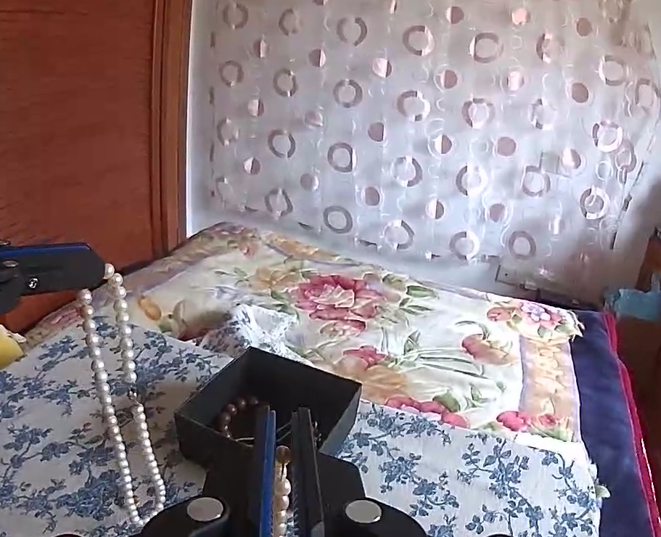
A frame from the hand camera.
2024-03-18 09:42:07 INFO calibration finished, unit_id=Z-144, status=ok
> i need the depth for the surface at x=521, y=269
Use a full sentence.
The depth of the surface at x=521, y=269 is 2.08 m.
> Along the viewing direction, how far away is the black box @ x=329, y=396? Use a full sentence.
The z-distance from the camera to the black box @ x=329, y=396 is 0.43 m.
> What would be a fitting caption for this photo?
Robot grippers handle strings of beads over a bed with floral covers.
> dist the black box @ x=329, y=396 to the surface at x=297, y=36? Use a full sentence.
The Euclidean distance from the black box @ x=329, y=396 to the surface at x=297, y=36 measures 2.05 m.
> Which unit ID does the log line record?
Z-144
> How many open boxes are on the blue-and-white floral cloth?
There is one open box on the cloth.
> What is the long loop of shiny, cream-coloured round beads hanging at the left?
A pearl-like bead necklace
> What's the camera's distance to the surface at x=297, y=36? Use a full sentence.
The z-distance from the camera to the surface at x=297, y=36 is 2.02 m.
